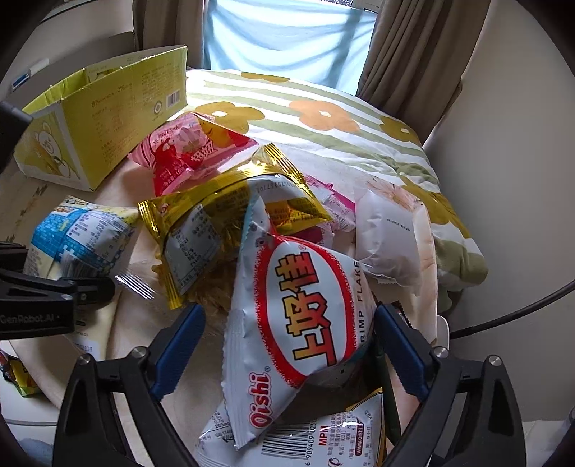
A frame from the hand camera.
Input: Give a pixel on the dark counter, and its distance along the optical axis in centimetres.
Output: I'd need a view that shows the dark counter, and this one doesn't.
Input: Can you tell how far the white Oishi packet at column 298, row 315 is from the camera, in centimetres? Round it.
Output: The range from the camera to the white Oishi packet at column 298, row 315 is 8 cm.
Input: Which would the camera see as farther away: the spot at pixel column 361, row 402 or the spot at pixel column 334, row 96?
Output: Between the spot at pixel column 361, row 402 and the spot at pixel column 334, row 96, the more distant from the lens is the spot at pixel column 334, row 96.
